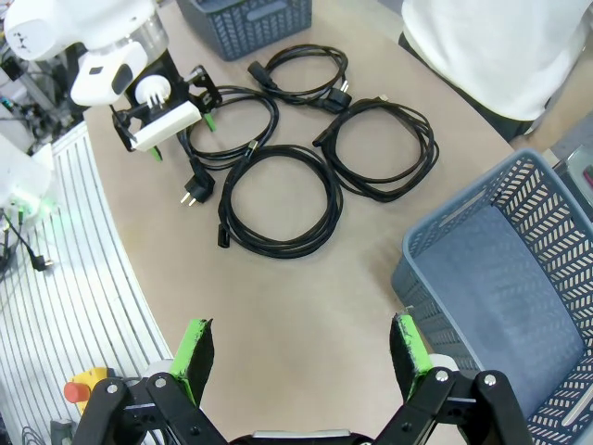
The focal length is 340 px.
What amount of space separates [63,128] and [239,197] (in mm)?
1751

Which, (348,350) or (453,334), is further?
(348,350)

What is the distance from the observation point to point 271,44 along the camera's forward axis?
1.938 feet

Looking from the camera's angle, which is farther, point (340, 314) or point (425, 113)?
point (425, 113)

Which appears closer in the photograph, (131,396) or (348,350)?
(131,396)

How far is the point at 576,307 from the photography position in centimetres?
34.1

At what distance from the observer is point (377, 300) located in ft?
1.316

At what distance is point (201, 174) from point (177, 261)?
0.126 meters

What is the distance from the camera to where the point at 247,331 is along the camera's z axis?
400mm

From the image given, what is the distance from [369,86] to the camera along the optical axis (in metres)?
0.529

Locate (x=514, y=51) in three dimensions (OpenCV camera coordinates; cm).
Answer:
(33.2, -27.1, 38.4)

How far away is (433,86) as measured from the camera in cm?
52.1

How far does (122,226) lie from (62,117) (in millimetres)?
1653

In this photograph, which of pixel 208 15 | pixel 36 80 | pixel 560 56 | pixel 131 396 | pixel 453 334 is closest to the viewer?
pixel 131 396

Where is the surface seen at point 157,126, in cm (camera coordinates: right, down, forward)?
(-14.2, -10.4, 31.1)

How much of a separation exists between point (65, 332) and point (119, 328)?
0.147 meters

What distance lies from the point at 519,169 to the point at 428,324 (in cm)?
22.1

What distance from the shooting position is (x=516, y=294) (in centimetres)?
38.1

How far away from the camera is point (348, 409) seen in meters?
0.356

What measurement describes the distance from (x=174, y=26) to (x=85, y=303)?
64.9cm

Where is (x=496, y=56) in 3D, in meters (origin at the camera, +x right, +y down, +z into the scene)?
(0.314, -0.273, 0.415)

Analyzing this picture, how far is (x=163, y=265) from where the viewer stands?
442 mm

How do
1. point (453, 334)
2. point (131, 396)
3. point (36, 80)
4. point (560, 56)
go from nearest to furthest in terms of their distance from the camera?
point (131, 396)
point (453, 334)
point (560, 56)
point (36, 80)
